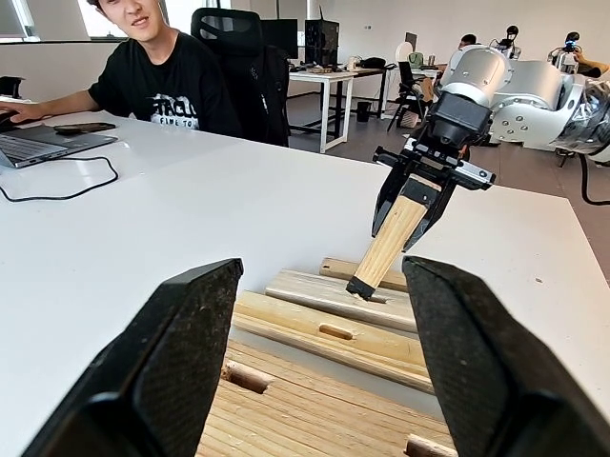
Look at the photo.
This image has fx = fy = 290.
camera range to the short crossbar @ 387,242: 25 centimetres.
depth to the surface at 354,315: 27 centimetres.
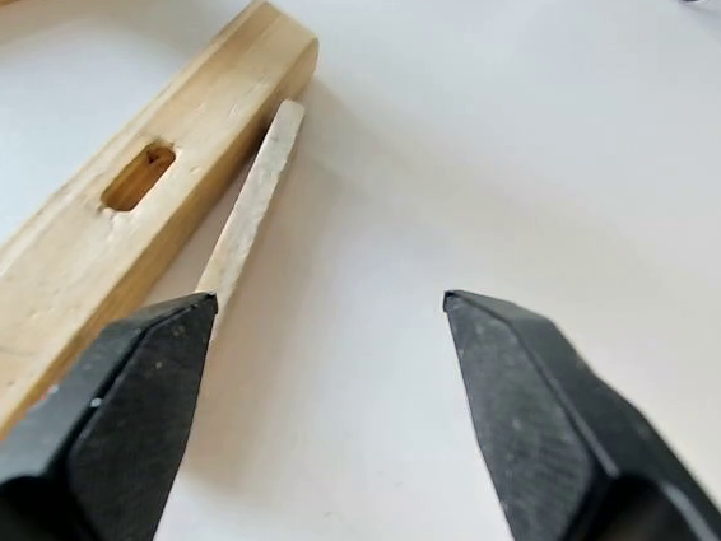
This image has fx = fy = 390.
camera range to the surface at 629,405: 6 centimetres.
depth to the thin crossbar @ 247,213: 13 centimetres.
